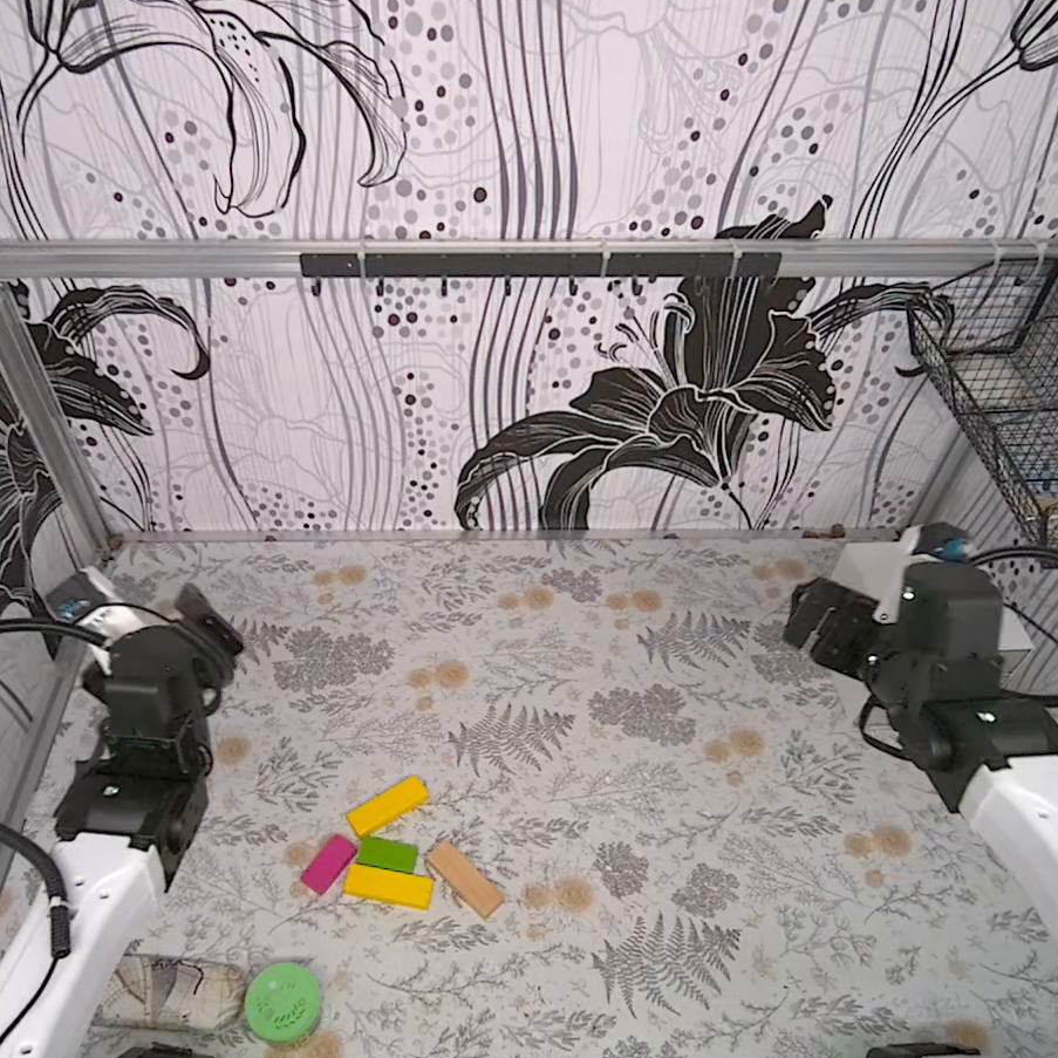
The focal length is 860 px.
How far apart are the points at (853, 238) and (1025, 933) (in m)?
0.758
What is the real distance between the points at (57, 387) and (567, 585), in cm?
70.6
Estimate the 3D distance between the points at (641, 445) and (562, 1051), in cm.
74.8
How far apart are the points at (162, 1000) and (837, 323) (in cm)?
104.4
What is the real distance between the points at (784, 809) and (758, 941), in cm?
16.1
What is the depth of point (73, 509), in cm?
119.3
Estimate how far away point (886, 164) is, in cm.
88.6
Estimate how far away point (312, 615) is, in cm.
115.1
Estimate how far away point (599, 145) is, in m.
0.869
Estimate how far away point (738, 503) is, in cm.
124.3
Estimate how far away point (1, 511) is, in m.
1.032
